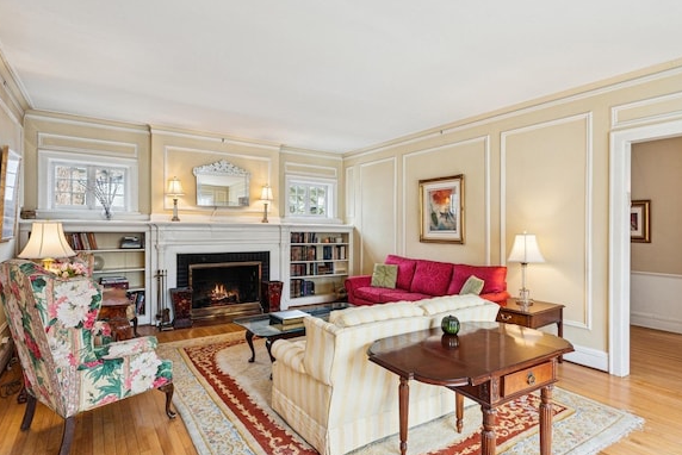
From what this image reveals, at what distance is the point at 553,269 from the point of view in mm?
4034

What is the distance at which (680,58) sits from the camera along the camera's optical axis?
3.16 m

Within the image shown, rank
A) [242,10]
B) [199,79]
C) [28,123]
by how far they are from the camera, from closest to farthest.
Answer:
[242,10] < [199,79] < [28,123]

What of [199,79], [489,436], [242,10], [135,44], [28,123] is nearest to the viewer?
[489,436]

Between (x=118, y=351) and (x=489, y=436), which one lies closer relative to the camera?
(x=489, y=436)

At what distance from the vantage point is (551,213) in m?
4.07

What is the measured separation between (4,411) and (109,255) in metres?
2.65

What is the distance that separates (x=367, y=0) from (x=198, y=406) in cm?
300

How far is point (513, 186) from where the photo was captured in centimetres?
443

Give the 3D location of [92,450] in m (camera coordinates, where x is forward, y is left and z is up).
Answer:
(2.32, 1.47, -1.32)

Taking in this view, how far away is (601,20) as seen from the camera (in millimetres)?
2620

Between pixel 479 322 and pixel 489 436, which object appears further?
pixel 479 322

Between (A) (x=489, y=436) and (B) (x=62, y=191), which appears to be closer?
(A) (x=489, y=436)

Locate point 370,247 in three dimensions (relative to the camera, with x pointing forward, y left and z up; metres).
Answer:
(6.60, -0.50, -0.33)

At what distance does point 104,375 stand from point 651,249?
21.0 feet

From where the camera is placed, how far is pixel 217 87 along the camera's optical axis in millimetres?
3928

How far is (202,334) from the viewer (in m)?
4.81

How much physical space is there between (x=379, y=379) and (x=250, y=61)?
106 inches

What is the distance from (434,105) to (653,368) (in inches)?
134

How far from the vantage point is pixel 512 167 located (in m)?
4.44

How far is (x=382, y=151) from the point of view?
633cm

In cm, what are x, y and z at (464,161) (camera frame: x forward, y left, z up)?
(501, -159, 85)

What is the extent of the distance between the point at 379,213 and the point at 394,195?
0.44 m
